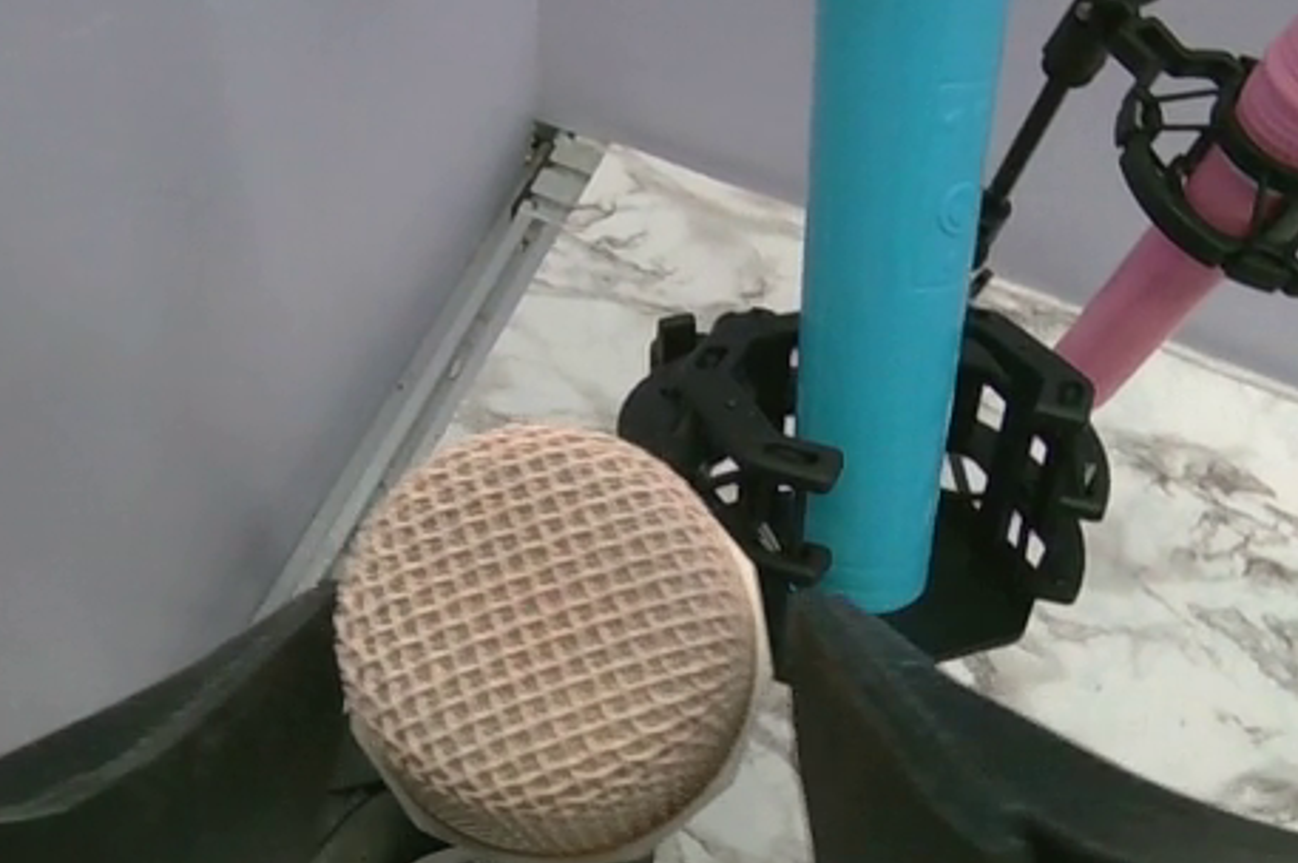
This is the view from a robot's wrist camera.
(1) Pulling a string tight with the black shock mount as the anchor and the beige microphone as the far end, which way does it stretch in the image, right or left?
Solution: Left.
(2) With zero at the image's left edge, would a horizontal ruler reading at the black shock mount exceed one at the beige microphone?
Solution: Yes.
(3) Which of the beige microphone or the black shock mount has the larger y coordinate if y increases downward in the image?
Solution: The beige microphone.
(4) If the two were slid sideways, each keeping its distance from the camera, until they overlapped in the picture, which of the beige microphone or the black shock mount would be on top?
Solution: The beige microphone.
